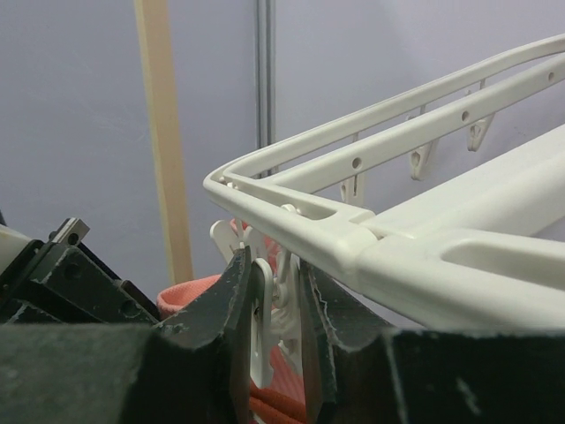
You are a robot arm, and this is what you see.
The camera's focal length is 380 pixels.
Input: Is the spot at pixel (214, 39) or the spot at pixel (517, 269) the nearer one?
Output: The spot at pixel (517, 269).
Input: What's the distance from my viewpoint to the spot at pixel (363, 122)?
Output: 0.252 meters.
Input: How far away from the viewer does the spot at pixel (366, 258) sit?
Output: 0.078 meters.
